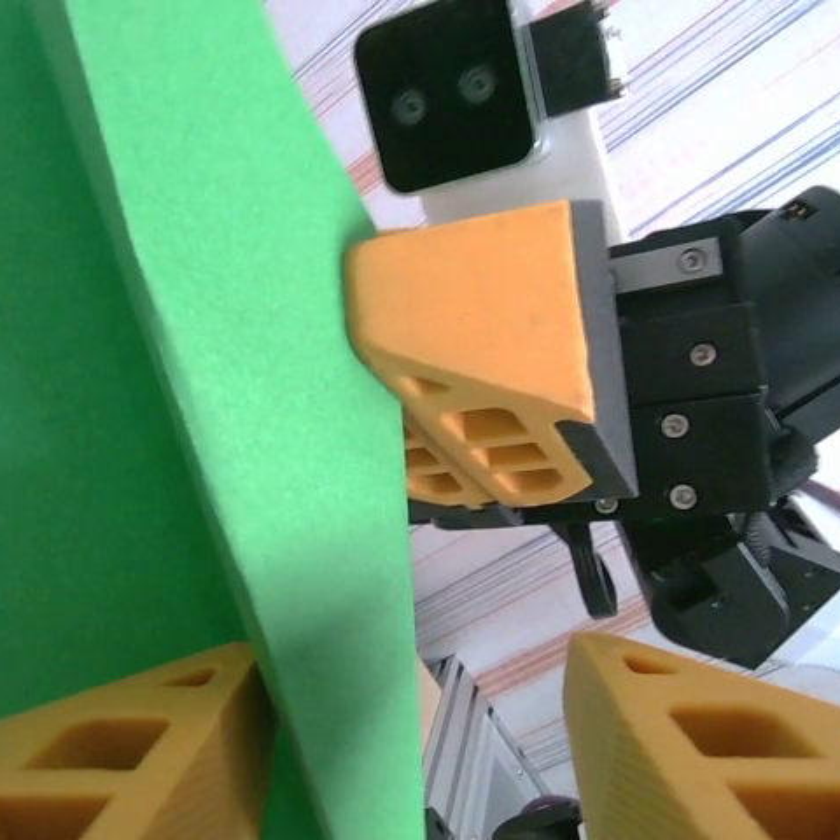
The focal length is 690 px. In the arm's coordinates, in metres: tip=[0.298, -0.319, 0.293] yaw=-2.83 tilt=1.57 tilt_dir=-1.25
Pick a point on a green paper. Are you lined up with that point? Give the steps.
Green paper: pixel (233, 210)
Going straight down, the gripper lands at: (385, 680)
Offset right in the picture ≈ -0.060 m
Offset up in the picture ≈ 0.010 m
Picture right, in the arm's axes = (cos(yaw), sin(yaw)) = (cos(-2.83), sin(-2.83)) = (-0.952, -0.307)
Picture up, in the arm's axes = (-sin(yaw), cos(yaw)) = (0.307, -0.952)
Move = offset right × picture right + offset up × picture up = -0.060 × (-0.952, -0.307) + 0.010 × (0.307, -0.952) = (0.060, 0.009) m
Target = tip + move = (0.298, -0.319) + (0.060, 0.009) = (0.358, -0.310) m
Length of the move = √(0.060² + 0.009²) = 0.061 m
Lined up (within 0.02 m)? 0.061 ≥ 0.02, so no
